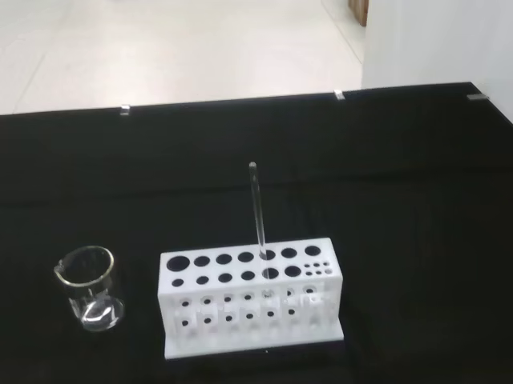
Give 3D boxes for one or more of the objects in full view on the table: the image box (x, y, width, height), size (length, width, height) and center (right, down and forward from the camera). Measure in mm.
- glass beaker: [54, 246, 70, 86]; [70, 66, 96]; [-215, 130, 653] mm

